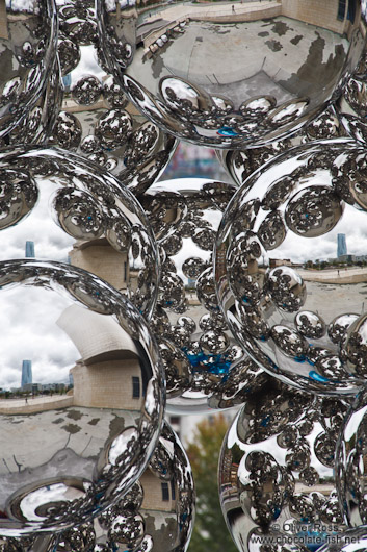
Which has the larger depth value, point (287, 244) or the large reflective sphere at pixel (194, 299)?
the large reflective sphere at pixel (194, 299)
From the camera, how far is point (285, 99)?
3.73 metres
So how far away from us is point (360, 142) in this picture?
4.02 metres
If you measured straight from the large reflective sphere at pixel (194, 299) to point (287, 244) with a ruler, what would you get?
1.05 metres
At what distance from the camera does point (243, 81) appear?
3.67 metres
